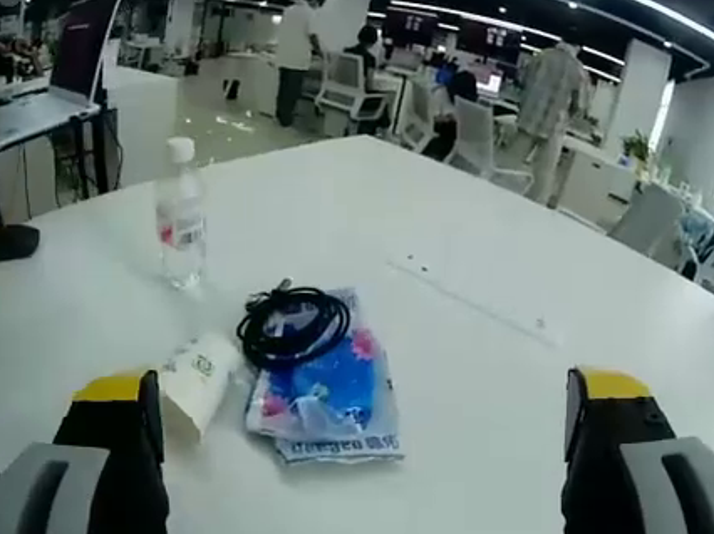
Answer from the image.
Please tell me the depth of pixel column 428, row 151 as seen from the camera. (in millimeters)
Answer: The depth is 2445mm.
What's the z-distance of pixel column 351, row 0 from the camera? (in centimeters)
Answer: Pixel column 351, row 0 sits about 466.6cm away.
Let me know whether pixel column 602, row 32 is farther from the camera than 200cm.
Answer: Yes
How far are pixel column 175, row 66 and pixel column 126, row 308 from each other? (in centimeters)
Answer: The distance is about 620.3cm.
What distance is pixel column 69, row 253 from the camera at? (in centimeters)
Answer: Pixel column 69, row 253 sits about 38.1cm away.
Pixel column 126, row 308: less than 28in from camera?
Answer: Yes
